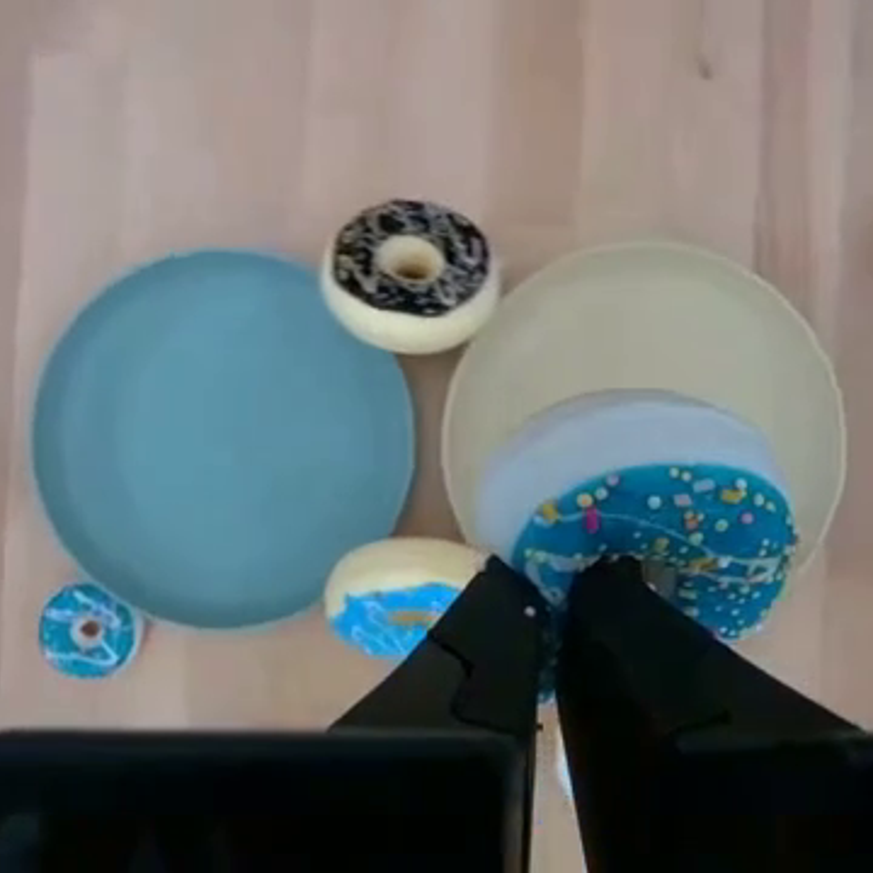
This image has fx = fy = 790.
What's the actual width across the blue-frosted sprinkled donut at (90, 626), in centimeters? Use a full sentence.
Measured across, the blue-frosted sprinkled donut at (90, 626) comes to 4.8 centimeters.
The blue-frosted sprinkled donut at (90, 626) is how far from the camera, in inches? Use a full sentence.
The camera sees the blue-frosted sprinkled donut at (90, 626) at a depth of 15.0 inches.
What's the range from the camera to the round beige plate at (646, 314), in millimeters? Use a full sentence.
The camera is separated from the round beige plate at (646, 314) by 398 millimeters.
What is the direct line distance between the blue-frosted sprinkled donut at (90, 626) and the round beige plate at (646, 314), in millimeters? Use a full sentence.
The real-world distance between the blue-frosted sprinkled donut at (90, 626) and the round beige plate at (646, 314) is approximately 315 millimeters.
